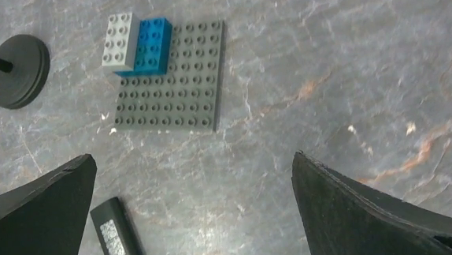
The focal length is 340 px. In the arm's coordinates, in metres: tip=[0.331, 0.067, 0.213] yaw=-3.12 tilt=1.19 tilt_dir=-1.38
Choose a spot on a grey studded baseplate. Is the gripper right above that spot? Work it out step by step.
Grey studded baseplate: at (170, 101)
Going straight down, the gripper lands at: (277, 191)
Offset right in the picture ≈ -0.112 m
Offset up in the picture ≈ 0.103 m
Picture right, in the arm's axes = (cos(yaw), sin(yaw)) = (cos(-3.12), sin(-3.12)) = (-1.000, -0.022)
Picture up, in the arm's axes = (-sin(yaw), cos(yaw)) = (0.022, -1.000)
Move = offset right × picture right + offset up × picture up = -0.112 × (-1.000, -0.022) + 0.103 × (0.022, -1.000) = (0.114, -0.101) m
Target = tip + move = (0.331, 0.067) + (0.114, -0.101) = (0.445, -0.034) m
Distance to move = √(0.114² + (-0.101)²) = 0.152 m
Lined up (within 0.02 m)? 0.152 ≥ 0.02, so no
